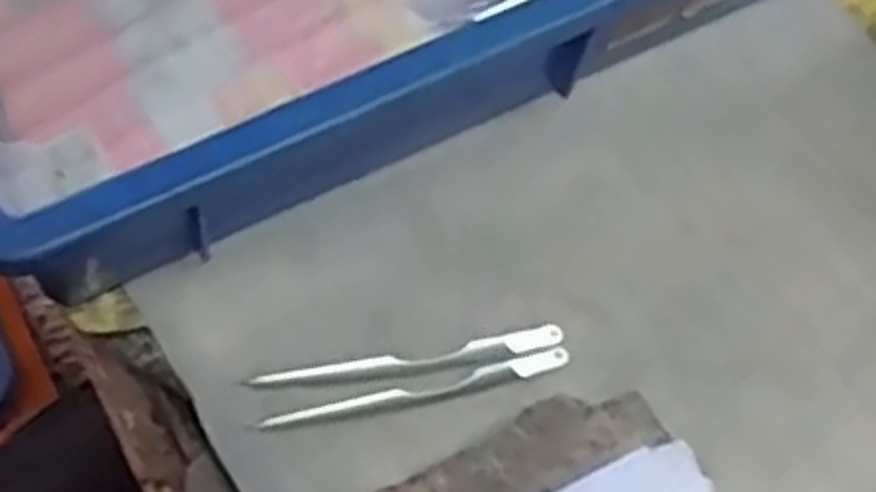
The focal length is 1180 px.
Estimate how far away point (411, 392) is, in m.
0.383
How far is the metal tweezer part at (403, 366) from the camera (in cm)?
39.2
